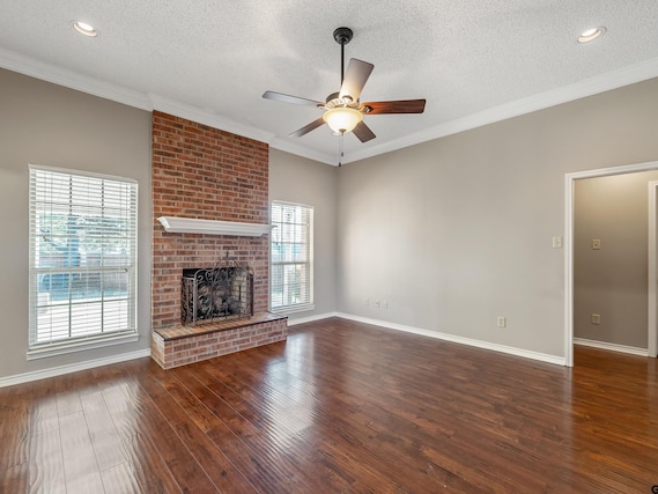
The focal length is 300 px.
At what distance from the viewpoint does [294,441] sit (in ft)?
6.75

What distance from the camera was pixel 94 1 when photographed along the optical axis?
2208 millimetres

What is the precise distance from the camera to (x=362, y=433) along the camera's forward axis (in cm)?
214

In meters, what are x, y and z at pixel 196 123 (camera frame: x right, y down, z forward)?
(-1.77, -1.65, 4.00)

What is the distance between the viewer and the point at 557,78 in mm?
3174

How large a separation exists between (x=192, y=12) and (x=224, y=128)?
2011 millimetres

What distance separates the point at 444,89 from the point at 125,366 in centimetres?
475

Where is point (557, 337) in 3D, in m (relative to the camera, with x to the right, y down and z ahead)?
(2.62, 1.03, 3.44)

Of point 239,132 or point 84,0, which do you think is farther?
point 239,132

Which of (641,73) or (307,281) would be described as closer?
(641,73)

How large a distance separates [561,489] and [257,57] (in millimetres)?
3857

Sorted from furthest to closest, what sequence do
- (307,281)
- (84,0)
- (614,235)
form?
1. (307,281)
2. (614,235)
3. (84,0)

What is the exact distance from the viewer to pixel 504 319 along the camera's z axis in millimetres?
3836

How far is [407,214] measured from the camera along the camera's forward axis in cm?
487

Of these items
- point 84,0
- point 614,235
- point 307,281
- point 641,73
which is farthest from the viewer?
point 307,281

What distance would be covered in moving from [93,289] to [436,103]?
4558mm

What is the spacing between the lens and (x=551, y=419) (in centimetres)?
231

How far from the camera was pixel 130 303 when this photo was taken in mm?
3556

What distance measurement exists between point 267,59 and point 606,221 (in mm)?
4734

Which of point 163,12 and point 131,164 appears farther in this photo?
point 131,164

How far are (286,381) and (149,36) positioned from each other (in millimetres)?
3367

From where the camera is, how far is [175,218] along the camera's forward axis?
368 centimetres

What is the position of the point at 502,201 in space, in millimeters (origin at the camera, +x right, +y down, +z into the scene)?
(2241, -582, 3879)
